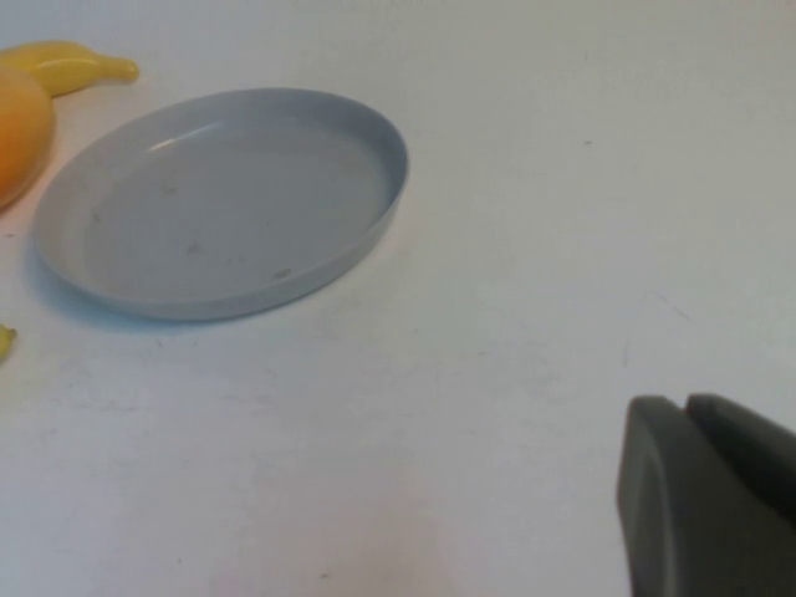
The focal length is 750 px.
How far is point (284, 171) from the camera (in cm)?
41.1
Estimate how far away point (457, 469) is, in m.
0.264
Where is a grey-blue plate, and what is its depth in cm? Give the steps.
Location: (225, 200)
Opposite edges: (35, 253), (407, 160)
Size in the image = √((407 - 35)² + (253 - 160)²) = 383 px
Physical size ≈ 18.4 cm
Distance = focal length · physical size / size in the image = 750 · 18.4 / 383 = 36.0 cm
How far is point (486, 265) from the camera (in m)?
0.343
